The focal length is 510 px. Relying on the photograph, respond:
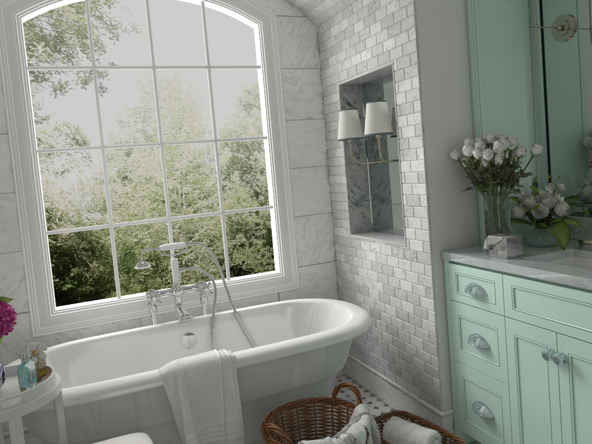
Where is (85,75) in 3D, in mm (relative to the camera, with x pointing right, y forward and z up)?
(-3277, 7989, 1949)

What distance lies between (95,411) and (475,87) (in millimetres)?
2622

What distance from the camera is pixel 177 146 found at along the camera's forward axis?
856 centimetres

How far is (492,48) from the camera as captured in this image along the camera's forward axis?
9.72ft

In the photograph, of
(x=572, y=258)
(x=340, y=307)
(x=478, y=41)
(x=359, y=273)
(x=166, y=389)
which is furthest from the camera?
(x=359, y=273)

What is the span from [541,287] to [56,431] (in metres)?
2.34

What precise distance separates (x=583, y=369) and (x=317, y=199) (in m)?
2.20

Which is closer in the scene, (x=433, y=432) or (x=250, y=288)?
(x=433, y=432)

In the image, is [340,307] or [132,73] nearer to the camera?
[340,307]

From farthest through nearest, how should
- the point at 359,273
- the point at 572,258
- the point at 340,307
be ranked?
the point at 359,273 > the point at 340,307 > the point at 572,258

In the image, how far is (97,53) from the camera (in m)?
8.05

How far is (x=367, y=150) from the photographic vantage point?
12.4 ft

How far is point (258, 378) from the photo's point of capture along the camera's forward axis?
271cm

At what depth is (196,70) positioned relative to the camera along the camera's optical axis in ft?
28.4

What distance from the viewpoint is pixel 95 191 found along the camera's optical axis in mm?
8087

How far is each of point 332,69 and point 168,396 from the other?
97.2 inches

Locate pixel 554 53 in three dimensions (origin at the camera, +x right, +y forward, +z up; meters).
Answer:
(1.49, 2.94, 0.84)

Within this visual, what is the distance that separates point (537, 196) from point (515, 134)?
443 millimetres

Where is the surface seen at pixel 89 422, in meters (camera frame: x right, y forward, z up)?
(-0.97, 2.41, -1.05)

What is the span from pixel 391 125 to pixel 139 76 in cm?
620

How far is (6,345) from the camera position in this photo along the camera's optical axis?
317 centimetres

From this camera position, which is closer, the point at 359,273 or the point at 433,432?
the point at 433,432

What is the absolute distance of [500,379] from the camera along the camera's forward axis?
8.53 feet
